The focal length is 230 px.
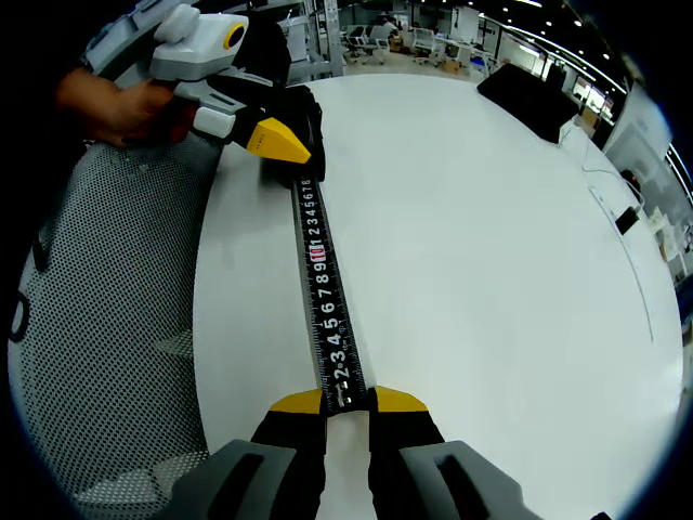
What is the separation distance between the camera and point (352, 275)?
16.0cm

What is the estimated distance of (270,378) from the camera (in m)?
0.132

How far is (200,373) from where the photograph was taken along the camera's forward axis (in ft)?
0.437

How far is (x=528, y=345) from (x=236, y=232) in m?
0.259

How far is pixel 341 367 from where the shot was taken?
111mm

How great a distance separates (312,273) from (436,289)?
8.5 centimetres

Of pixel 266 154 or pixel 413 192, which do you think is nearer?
pixel 266 154

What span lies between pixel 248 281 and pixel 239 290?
0.033ft

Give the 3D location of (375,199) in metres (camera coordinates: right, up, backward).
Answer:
(0.023, 0.064, -0.189)

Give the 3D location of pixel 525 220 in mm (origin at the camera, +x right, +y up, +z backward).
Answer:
(175, 53, -173)

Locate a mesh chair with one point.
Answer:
[99, 326]

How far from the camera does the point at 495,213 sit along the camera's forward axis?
177 mm

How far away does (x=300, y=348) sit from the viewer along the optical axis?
14.0cm

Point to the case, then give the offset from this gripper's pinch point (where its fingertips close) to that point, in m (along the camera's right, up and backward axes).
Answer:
[305,114], offset (-0.043, 0.207, -0.044)

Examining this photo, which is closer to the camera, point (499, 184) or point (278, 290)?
point (278, 290)

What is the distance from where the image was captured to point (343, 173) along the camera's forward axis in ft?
0.682

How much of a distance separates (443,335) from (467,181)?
0.156 meters

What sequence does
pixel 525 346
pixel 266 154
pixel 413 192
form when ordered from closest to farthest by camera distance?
pixel 525 346
pixel 266 154
pixel 413 192

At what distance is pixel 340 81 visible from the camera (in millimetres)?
358
